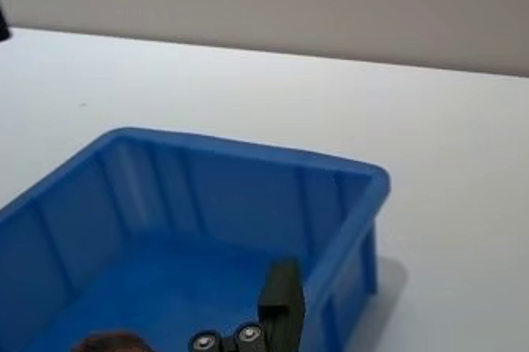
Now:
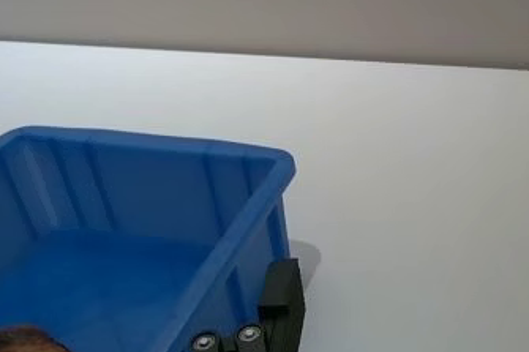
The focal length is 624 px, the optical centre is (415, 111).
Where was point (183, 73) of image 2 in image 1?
[266, 75]
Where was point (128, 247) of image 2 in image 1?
[216, 252]
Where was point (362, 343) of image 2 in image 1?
out of view
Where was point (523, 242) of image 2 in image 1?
out of view
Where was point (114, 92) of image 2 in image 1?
[199, 91]
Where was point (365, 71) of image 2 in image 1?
[448, 80]
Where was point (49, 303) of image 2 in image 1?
[141, 306]
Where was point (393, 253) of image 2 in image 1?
[483, 275]
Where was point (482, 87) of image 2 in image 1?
out of view
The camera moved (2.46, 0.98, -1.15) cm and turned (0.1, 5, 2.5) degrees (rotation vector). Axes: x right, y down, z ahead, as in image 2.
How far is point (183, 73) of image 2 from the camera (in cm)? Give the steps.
In image 1: (266, 75)
Lens distortion: small
Corrected for the turn = (266, 75) rotated by (-0.1, -5, -2.5) degrees = (206, 83)
Disparity in x = 206 - 183 = 23 px
Pixels from centre = 206 - 415 = -209 px
Depth = (focal length * move right - pixels from centre * move ahead) / disparity = (624 * 2.46 - (-209) * (-1.15)) / 23 = (1535.04 - 240.35) / 23 = 1294.69 / 23 = 56.3 cm
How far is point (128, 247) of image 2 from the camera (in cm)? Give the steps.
In image 1: (216, 252)
Lens distortion: small
Corrected for the turn = (216, 252) rotated by (-0.1, -5, -2.5) degrees = (161, 268)
Disparity in x = 161 - 128 = 33 px
Pixels from centre = 161 - 415 = -254 px
Depth = (focal length * move right - pixels from centre * move ahead) / disparity = (624 * 2.46 - (-254) * (-1.15)) / 33 = (1535.04 - 292.1) / 33 = 1242.94 / 33 = 37.7 cm
